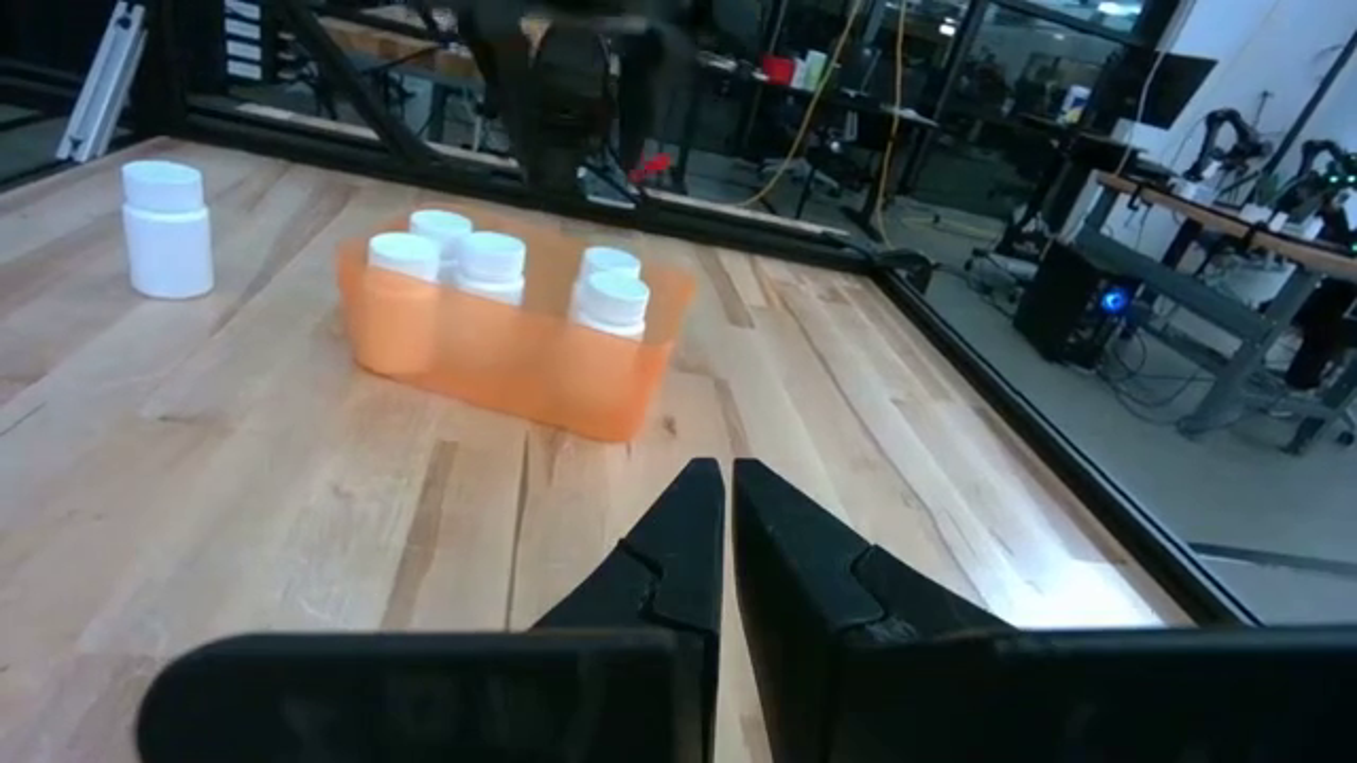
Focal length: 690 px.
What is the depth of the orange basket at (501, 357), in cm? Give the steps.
Real size ≈ 17.5 cm
Opposite edges: (338, 264), (666, 360)
Apparent size = sqrt((666 - 338)^2 + (360 - 264)^2) = 342 px
Distance from the camera = focal length * real size / apparent size = 690 * 17.5 / 342 = 35.3 cm
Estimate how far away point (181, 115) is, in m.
0.627
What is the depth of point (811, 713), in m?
0.069
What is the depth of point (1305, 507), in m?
2.434
